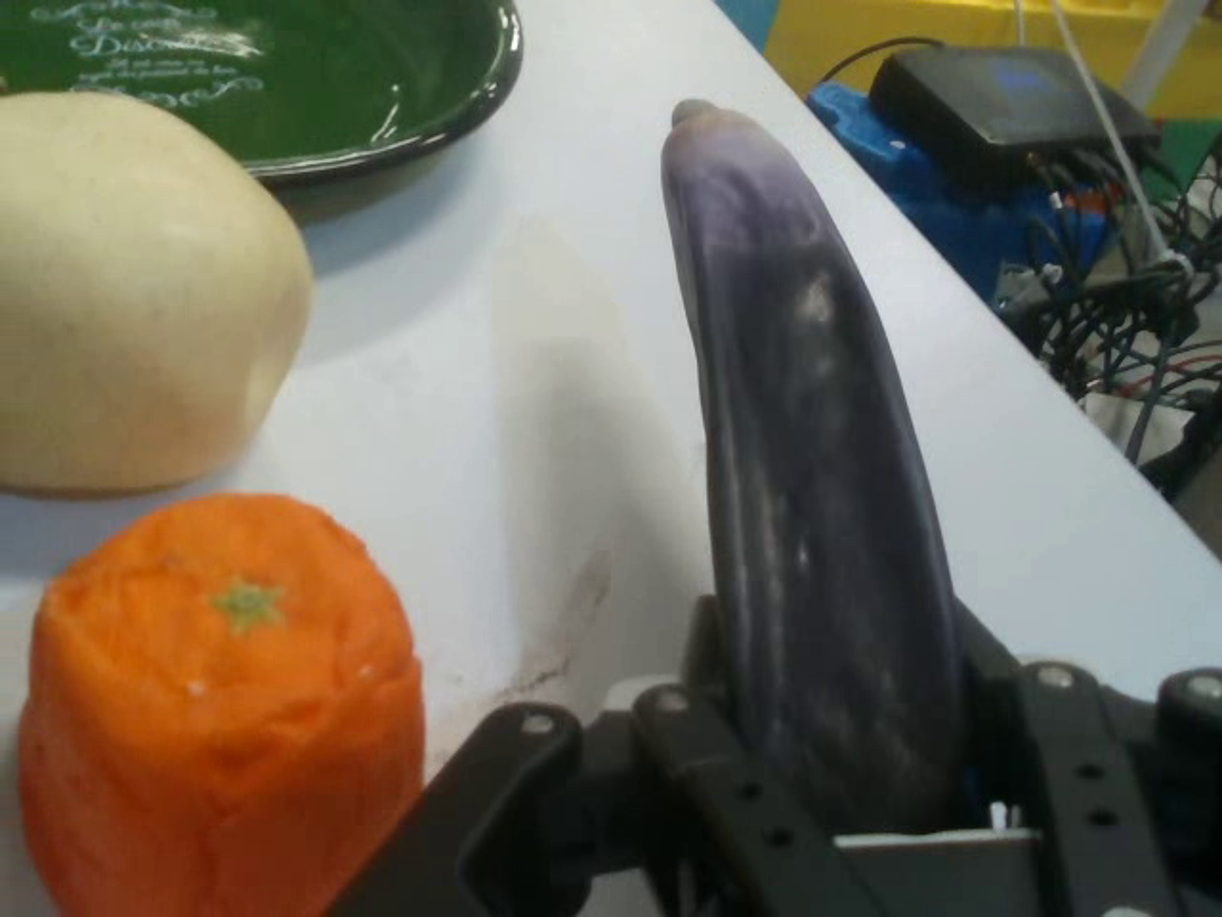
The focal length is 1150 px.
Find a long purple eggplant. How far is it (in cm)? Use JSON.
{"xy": [829, 554], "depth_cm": 15.7}
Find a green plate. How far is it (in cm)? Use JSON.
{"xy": [316, 90], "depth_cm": 35.5}
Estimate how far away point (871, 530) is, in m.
0.158
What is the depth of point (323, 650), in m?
0.155
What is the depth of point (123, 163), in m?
0.198
